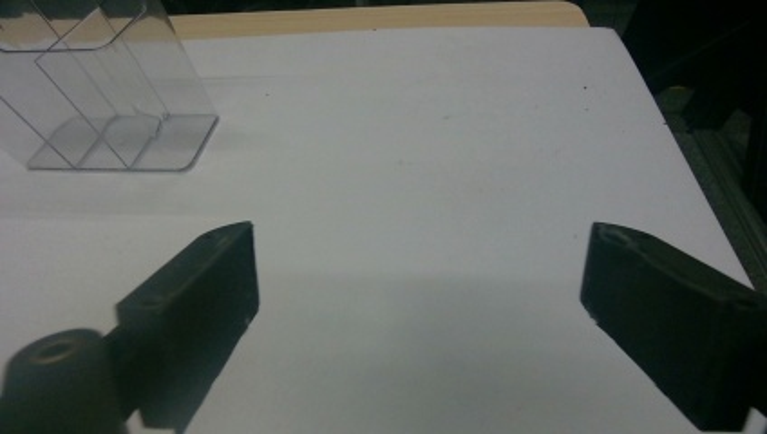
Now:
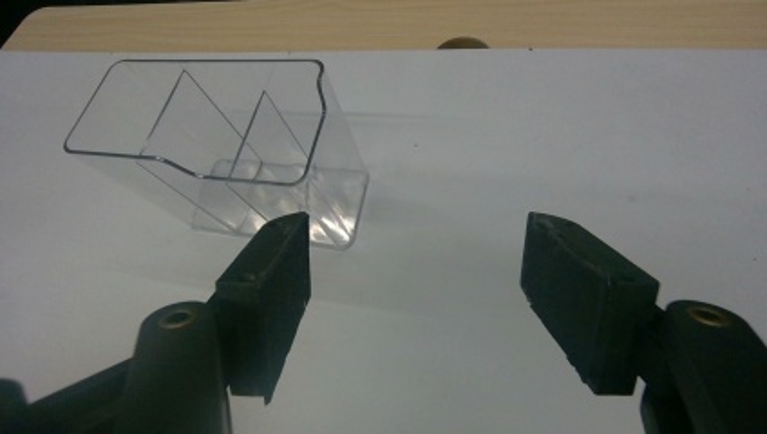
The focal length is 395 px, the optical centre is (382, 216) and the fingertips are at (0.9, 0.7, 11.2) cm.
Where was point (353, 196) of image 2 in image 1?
[199, 132]
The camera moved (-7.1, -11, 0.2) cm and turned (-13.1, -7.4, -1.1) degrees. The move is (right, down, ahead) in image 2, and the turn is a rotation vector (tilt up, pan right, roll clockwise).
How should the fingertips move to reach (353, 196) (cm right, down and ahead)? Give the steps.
Same point in image 1: (199, 132)
Lens distortion: small
With the camera's turn undone = (199, 132) rotated by (13.1, 7.4, 1.1) degrees = (249, 35)
Shift in y = 35 - 196 = -161 px
Pixels from centre = 35 - 216 = -181 px
Depth = (focal length * move down - pixels from centre * move ahead) / shift = (395 * (-11) - (-181) * 0.2) / (-161) = (-4345 - (-36.2)) / (-161) = -4308.8 / (-161) = 26.8 cm
Right of the camera = (x - centre x) * depth / focal length = (353 - 382) * 26.8 / 395 = -2.0 cm
Down from the camera = (y - centre y) * depth / focal length = (196 - 216) * 26.8 / 395 = -1.4 cm
From the fingertips = (right, down, depth) - fingertips = (-2.0, -1.4, 26.8) - (0.9, 0.7, 11.2) = (-2.9, -2.1, 15.6) cm
Between the fingers? no
